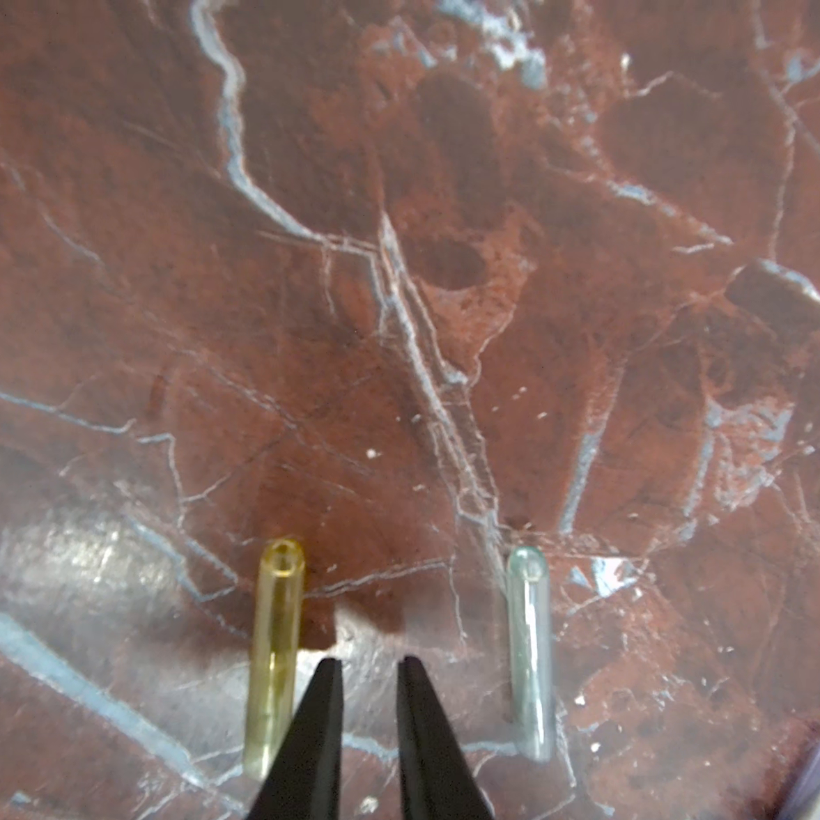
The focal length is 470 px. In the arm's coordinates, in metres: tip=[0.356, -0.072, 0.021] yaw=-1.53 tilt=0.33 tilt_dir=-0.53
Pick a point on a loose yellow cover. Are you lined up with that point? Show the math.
Loose yellow cover: at (279, 651)
Spot straight below the gripper: (360, 648)
Gap right in the image ≈ -0.018 m
Gap up in the image ≈ 0.005 m
Image right, in the arm's axes = (cos(yaw), sin(yaw)) = (cos(-1.53), sin(-1.53)) = (0.041, -0.999)
Image up, in the arm's axes = (-sin(yaw), cos(yaw)) = (0.999, 0.041)
Move = gap right × image right + gap up × image up = -0.018 × (0.041, -0.999) + 0.005 × (0.999, 0.041) = (0.004, 0.018) m
Goal = tip + move = (0.356, -0.072) + (0.004, 0.018) = (0.360, -0.054) m
Distance to move = √(0.004² + 0.018²) = 0.018 m
Lined up (within 0.02 m)? 0.018 < 0.02, so yes
